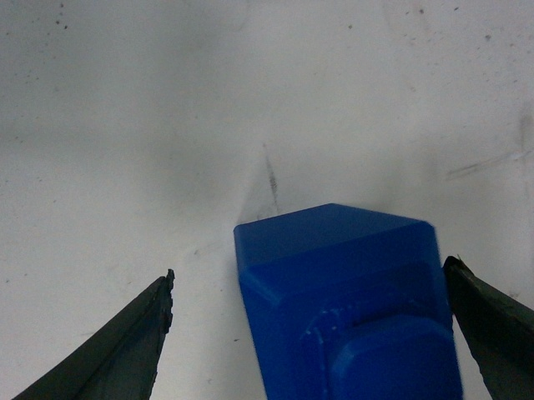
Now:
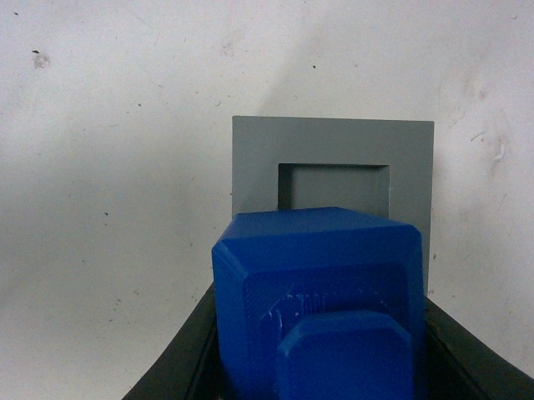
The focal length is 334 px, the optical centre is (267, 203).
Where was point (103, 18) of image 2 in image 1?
out of view
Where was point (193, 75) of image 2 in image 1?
out of view
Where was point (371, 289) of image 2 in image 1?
on the gripper
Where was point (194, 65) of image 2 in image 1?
out of view
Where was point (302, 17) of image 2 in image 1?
out of view
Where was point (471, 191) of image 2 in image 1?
out of view
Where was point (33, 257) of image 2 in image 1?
out of view
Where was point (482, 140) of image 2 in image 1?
out of view
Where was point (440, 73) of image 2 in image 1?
out of view
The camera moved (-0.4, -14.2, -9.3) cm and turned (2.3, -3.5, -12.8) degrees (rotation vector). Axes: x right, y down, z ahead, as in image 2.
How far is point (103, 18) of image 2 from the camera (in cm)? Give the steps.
Match in image 1: out of view, so can't triangulate
Depth by eye: about 21.2 cm
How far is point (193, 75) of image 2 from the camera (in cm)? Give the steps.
Match in image 1: out of view, so can't triangulate
Depth by eye: about 21.8 cm
